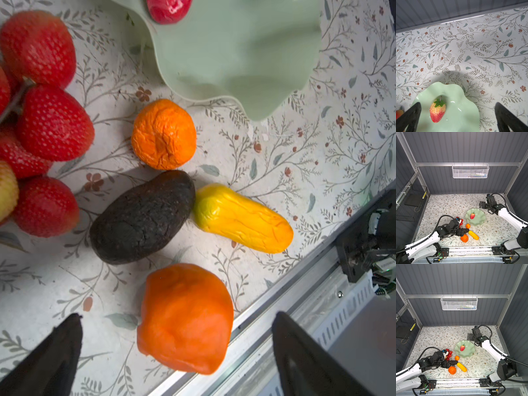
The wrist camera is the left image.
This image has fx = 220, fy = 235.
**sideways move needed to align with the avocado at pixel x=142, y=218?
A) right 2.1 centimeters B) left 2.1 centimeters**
B

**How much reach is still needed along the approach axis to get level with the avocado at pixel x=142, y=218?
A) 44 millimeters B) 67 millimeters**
B

